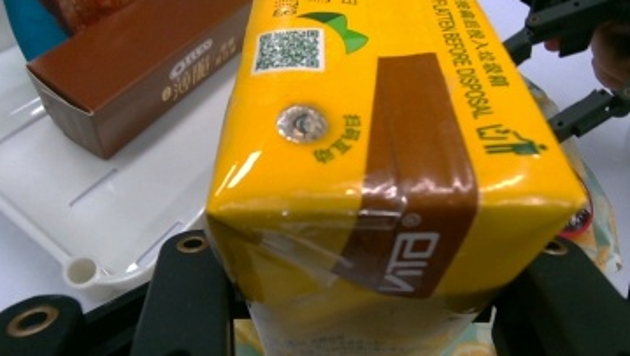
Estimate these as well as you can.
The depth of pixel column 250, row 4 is 276 mm.
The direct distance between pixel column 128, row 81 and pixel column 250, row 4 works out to 110 mm.
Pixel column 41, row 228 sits 216 mm from the camera.
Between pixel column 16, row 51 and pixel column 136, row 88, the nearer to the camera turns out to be pixel column 136, row 88.
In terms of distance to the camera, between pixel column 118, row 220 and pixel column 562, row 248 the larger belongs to pixel column 118, row 220.
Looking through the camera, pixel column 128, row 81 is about 217 mm away.
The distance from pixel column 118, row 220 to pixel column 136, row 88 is 81 mm.
